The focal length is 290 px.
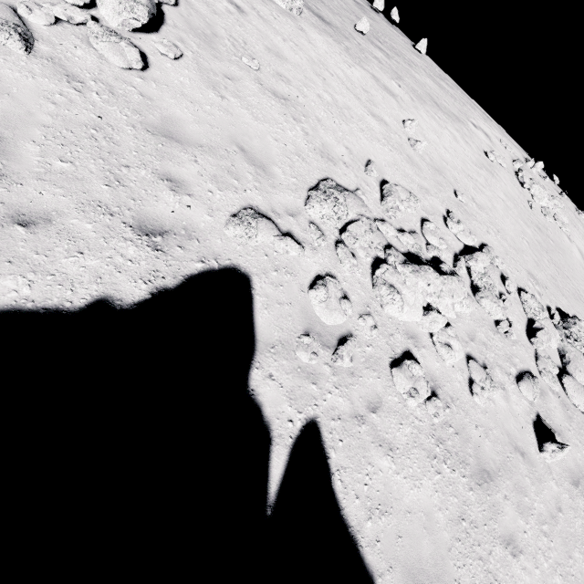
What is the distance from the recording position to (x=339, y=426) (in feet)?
15.5

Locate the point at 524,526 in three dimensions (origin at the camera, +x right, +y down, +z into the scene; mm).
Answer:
(4784, 4822, 6016)

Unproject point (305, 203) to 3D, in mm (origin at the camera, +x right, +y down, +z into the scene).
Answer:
(302, -2008, 6660)

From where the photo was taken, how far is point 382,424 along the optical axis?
5195mm

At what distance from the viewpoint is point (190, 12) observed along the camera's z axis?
774cm

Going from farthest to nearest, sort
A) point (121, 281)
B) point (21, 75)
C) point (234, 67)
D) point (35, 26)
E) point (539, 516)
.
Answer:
point (234, 67) > point (539, 516) > point (35, 26) > point (21, 75) > point (121, 281)

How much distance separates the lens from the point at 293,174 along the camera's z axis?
690 centimetres

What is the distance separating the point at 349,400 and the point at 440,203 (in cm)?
847

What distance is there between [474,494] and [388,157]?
9477mm

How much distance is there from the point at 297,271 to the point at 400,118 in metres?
10.2

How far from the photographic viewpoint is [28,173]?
3.89 m

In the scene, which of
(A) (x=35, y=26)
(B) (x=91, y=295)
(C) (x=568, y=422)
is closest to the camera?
(B) (x=91, y=295)

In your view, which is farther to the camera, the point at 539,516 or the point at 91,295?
the point at 539,516

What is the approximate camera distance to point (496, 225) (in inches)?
477

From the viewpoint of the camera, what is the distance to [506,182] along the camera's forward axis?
1521cm

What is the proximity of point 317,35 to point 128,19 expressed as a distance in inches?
337

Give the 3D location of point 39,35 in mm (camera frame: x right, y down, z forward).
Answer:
(-4303, -4381, 4980)

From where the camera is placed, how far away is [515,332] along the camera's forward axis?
8867mm

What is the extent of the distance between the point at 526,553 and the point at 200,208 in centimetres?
909

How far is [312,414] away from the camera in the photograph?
4.57 meters

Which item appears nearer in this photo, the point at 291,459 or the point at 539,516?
the point at 291,459

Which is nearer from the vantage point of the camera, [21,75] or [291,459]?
[291,459]

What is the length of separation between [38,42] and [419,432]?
960 cm
